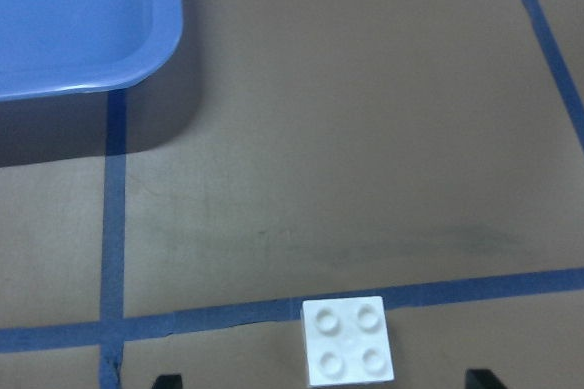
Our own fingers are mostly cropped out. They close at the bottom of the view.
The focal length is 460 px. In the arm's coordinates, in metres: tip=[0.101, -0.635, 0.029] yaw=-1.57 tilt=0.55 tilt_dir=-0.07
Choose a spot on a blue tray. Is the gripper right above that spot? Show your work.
Blue tray: pixel (46, 35)
Spot straight below the gripper: (318, 387)
Gap right in the image ≈ -0.142 m
Gap up in the image ≈ 0.185 m
Image right, in the arm's axes = (cos(yaw), sin(yaw)) = (cos(-1.57), sin(-1.57)) = (0.001, -1.000)
Image up, in the arm's axes = (-sin(yaw), cos(yaw)) = (1.000, 0.001)
Move = gap right * image right + gap up * image up = -0.142 * (0.001, -1.000) + 0.185 * (1.000, 0.001) = (0.185, 0.142) m
Target = tip + move = (0.101, -0.635) + (0.185, 0.142) = (0.286, -0.493) m
Distance to move = sqrt(0.185^2 + 0.142^2) = 0.233 m
Lined up (within 0.02 m)? 0.233 >= 0.02, so no
